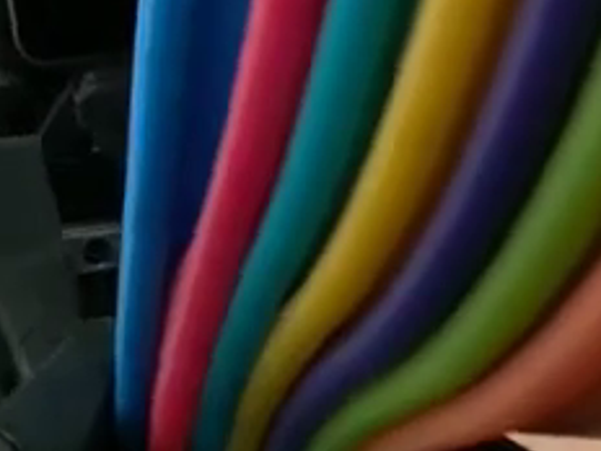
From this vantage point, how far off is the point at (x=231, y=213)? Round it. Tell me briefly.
I'd estimate 7 centimetres.
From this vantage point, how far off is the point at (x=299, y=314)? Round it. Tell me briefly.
I'd estimate 7 centimetres.
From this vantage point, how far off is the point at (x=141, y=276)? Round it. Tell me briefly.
I'd estimate 8 centimetres.
